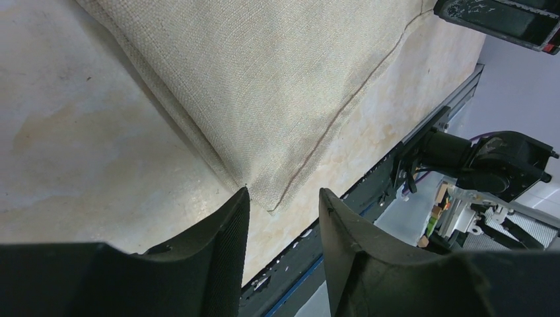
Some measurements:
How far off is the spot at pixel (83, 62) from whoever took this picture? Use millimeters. About 97 mm
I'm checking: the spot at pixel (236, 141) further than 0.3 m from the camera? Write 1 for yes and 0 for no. 0
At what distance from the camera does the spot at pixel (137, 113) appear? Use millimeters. About 117 mm
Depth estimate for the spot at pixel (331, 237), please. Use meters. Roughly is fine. About 0.11 m
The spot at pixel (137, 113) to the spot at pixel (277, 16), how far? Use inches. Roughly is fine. About 3 in
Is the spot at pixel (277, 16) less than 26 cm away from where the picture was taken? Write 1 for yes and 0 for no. 1
